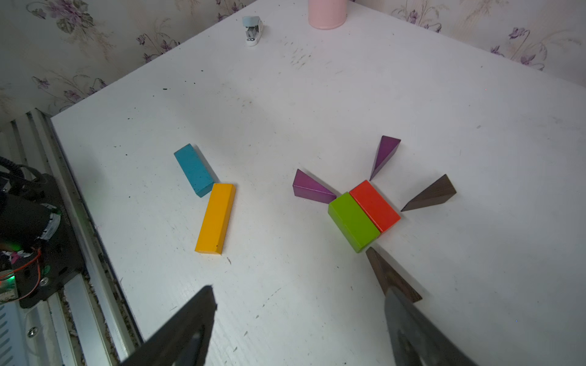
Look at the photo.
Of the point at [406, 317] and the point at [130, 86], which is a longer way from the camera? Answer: The point at [130, 86] is further.
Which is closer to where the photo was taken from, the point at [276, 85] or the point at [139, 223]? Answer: The point at [139, 223], I think.
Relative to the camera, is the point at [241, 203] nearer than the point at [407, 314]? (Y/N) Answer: N
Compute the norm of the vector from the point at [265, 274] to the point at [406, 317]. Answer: roughly 20.0 cm
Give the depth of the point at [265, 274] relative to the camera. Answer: Around 25.1 cm.
